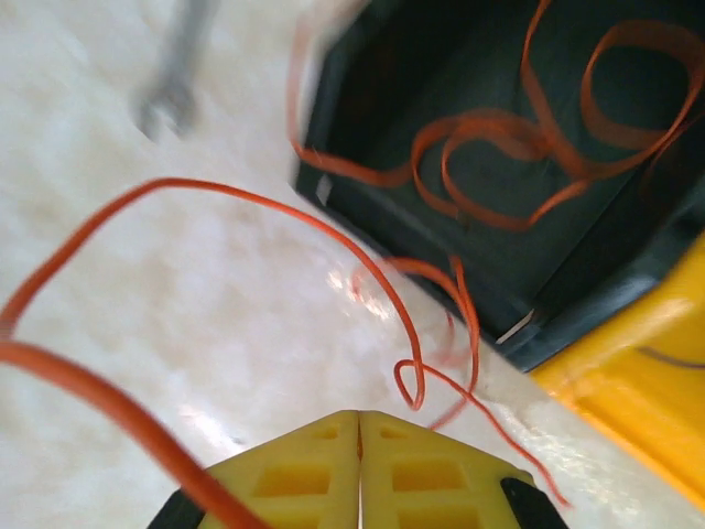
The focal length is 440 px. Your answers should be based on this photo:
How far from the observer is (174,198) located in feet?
0.732

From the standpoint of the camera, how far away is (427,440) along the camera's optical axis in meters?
0.076

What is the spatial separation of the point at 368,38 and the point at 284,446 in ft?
0.416

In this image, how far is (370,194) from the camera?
6.53 inches

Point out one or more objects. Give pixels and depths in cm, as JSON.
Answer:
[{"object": "table", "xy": [413, 380], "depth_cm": 19.6}, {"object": "black bin", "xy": [441, 66], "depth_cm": 20.3}]

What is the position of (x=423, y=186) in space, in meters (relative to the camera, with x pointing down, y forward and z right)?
(-0.038, 0.201, 0.033)

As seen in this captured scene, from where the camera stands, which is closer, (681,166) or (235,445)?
(681,166)

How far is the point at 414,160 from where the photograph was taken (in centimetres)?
20.4

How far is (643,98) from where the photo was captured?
0.623ft

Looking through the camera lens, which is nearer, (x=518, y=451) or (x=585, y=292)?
(x=585, y=292)

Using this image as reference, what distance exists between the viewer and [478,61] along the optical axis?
0.667 ft

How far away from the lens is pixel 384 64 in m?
0.162

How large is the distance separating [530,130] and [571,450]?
0.464 ft

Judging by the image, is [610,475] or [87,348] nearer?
[610,475]

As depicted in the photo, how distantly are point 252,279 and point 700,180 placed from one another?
17.4 cm

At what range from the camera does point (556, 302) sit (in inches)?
5.86

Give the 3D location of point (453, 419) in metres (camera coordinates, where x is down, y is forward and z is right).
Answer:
(0.067, 0.191, 0.045)

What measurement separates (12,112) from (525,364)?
298 millimetres
